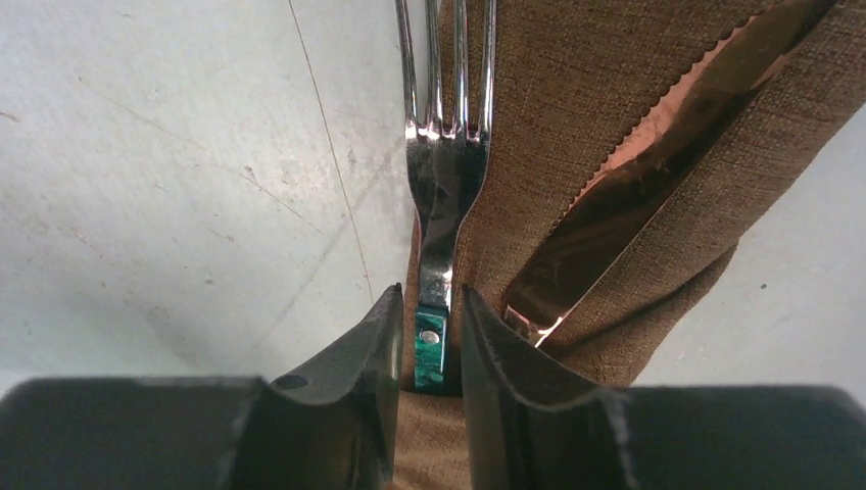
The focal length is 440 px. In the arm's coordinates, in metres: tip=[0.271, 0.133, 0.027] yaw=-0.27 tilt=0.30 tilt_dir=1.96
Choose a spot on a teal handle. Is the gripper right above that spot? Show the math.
Teal handle: at (431, 316)
Spot straight below the gripper: (431, 295)
Error right in the image ≈ 0.001 m
Error up in the image ≈ -0.006 m
Image right, in the arm's axes = (cos(yaw), sin(yaw)) = (cos(-0.27), sin(-0.27)) = (0.964, -0.267)
Image up, in the arm's axes = (-sin(yaw), cos(yaw)) = (0.267, 0.964)
Move = error right × image right + error up × image up = 0.001 × (0.964, -0.267) + (-0.006) × (0.267, 0.964) = (-0.001, -0.006) m
Target = tip + move = (0.271, 0.133) + (-0.001, -0.006) = (0.270, 0.127) m
Length of the move = √((-0.001)² + (-0.006)²) = 0.006 m
Lined up (within 0.02 m)? 0.006 < 0.02, so yes
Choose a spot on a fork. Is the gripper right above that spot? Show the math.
Fork: at (446, 148)
Spot straight below the gripper: (431, 295)
Error right in the image ≈ 0.003 m
Error up in the image ≈ 0.052 m
Image right, in the arm's axes = (cos(yaw), sin(yaw)) = (cos(-0.27), sin(-0.27)) = (0.964, -0.267)
Image up, in the arm's axes = (-sin(yaw), cos(yaw)) = (0.267, 0.964)
Move = error right × image right + error up × image up = 0.003 × (0.964, -0.267) + 0.052 × (0.267, 0.964) = (0.017, 0.049) m
Target = tip + move = (0.271, 0.133) + (0.017, 0.049) = (0.288, 0.182) m
Length of the move = √(0.017² + 0.049²) = 0.052 m
Lined up (within 0.02 m)? 0.052 ≥ 0.02, so no
